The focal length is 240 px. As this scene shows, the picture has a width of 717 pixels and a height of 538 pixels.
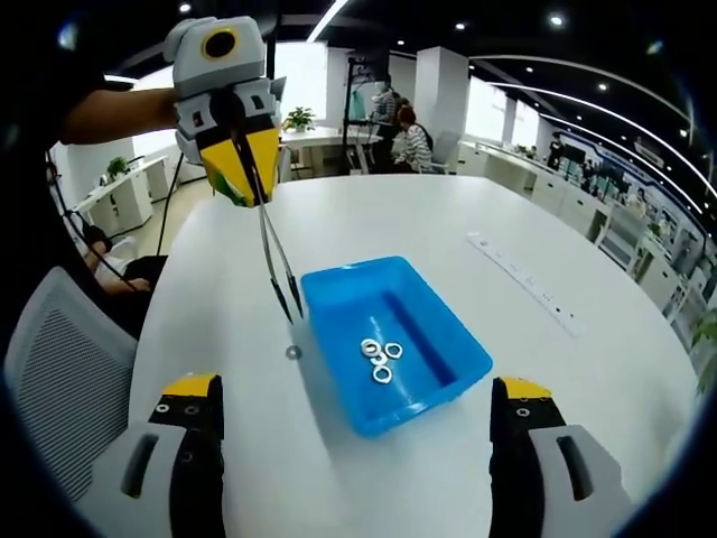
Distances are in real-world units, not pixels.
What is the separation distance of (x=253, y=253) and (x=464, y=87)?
4.793 m

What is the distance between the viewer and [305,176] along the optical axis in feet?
9.753

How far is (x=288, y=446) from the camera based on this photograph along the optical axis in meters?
0.149

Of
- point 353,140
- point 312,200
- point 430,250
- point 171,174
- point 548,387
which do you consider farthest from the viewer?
point 171,174

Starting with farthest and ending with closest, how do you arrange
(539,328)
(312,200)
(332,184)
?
(332,184), (312,200), (539,328)

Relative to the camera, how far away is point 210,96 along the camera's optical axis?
0.117 meters

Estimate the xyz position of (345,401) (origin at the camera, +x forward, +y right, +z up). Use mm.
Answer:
(146, -10, -88)

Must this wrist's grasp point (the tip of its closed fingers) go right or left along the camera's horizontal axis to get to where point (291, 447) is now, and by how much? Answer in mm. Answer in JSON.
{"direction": "left", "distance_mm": 59}

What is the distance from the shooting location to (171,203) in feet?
8.594

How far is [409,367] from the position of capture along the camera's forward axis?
8.53 inches

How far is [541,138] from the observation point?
415.5cm

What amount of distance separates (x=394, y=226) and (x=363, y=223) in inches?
2.44

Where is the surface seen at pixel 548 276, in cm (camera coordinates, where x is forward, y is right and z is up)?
(35.4, 36.7, -0.4)

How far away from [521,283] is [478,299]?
11.4 cm

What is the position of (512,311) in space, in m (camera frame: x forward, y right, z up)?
(0.282, 0.216, -0.052)

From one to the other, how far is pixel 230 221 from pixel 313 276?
1.117ft

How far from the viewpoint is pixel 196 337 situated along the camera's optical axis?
0.222m

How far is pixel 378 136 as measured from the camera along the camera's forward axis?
2.023m

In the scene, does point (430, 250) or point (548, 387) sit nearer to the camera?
point (548, 387)

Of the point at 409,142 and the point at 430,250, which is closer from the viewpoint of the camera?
the point at 430,250

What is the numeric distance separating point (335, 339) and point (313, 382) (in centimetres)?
5.5

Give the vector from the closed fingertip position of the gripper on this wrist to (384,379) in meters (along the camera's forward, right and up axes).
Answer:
(0.077, 0.019, -0.035)

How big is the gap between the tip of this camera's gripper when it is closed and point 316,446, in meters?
0.090

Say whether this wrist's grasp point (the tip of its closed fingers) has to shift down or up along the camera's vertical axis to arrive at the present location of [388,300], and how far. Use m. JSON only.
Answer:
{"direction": "up", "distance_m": 0.029}

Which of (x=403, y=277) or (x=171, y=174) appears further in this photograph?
(x=171, y=174)

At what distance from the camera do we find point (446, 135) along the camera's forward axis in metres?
1.997

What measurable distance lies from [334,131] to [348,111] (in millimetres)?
970
